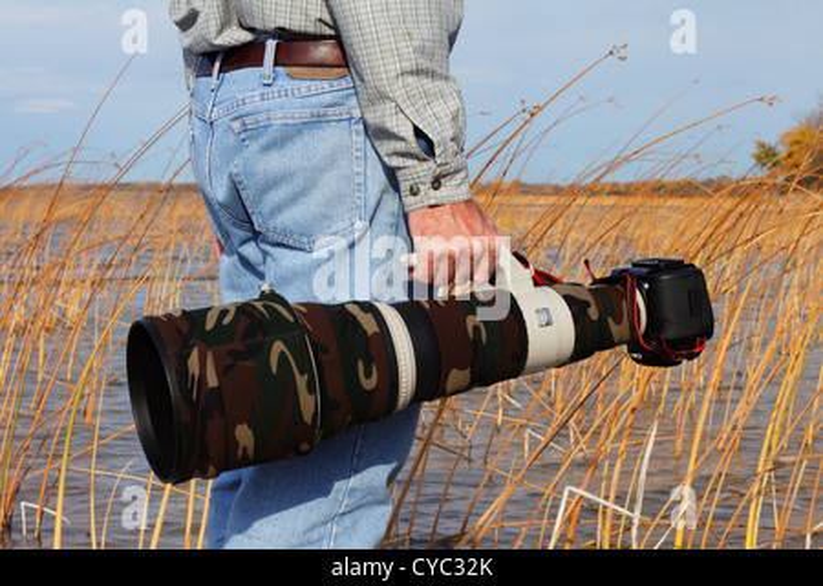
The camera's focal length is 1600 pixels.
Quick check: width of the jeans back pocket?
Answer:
The real width of the jeans back pocket is roughly 0.16 m.
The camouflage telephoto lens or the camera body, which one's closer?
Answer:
Of the camera body and the camouflage telephoto lens, the shallower in depth is the camouflage telephoto lens.
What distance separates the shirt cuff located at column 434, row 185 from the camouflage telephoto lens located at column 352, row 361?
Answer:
The distance of the shirt cuff located at column 434, row 185 from the camouflage telephoto lens located at column 352, row 361 is about 0.25 m.
